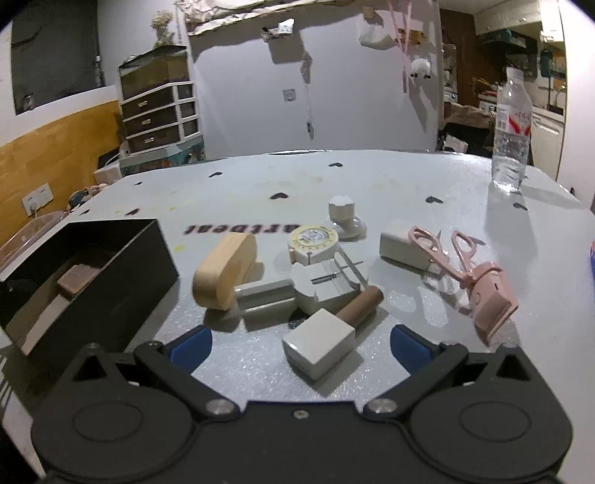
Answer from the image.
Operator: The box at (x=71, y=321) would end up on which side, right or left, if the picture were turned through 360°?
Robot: left
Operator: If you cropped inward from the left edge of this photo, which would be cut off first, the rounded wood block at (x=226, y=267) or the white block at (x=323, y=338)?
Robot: the rounded wood block
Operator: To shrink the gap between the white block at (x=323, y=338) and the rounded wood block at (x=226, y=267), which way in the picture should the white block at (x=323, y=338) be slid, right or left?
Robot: left
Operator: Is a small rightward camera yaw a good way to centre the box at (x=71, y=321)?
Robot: no
